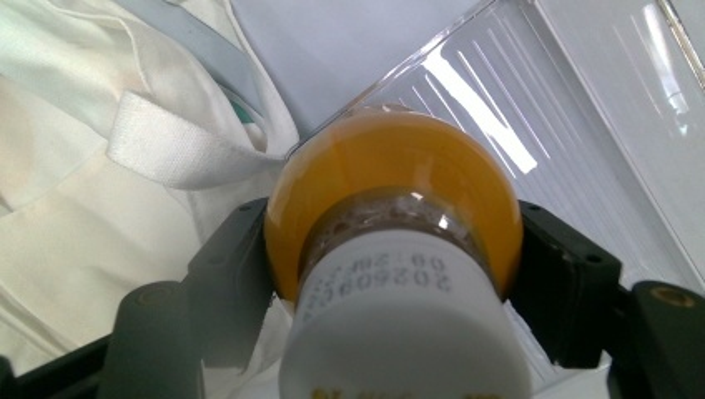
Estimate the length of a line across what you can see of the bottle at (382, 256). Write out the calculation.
Real size: about 5.8 cm
Endpoints: (271, 262), (519, 249)
Size in the image = sqrt((519 - 271)^2 + (262 - 249)^2) = 248 px
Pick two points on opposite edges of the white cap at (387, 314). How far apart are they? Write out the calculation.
Real size: about 3.3 cm
Endpoints: (296, 314), (504, 314)
Size in the image = 504 - 296 = 208 px
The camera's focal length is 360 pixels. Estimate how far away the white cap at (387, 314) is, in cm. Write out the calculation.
Distance from the camera = focal length * real size / size in the image = 360 * 3.3 / 208 = 5.7 cm
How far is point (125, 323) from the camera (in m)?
0.060
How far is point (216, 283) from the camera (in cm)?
7.1
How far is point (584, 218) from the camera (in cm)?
23.3
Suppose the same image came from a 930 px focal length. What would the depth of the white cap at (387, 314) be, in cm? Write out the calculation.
Distance from the camera = focal length * real size / size in the image = 930 * 3.3 / 208 = 14.8 cm
